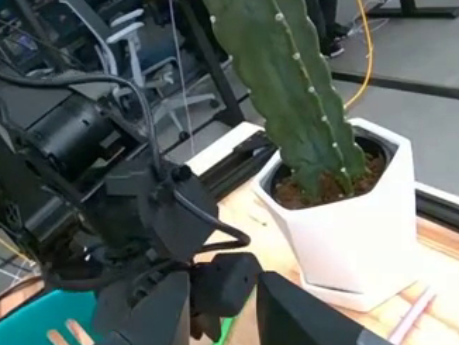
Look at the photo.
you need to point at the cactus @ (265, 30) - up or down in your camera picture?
Up
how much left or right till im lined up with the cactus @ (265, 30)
Right 4.6 cm
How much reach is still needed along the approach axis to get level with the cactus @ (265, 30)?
25.0 cm
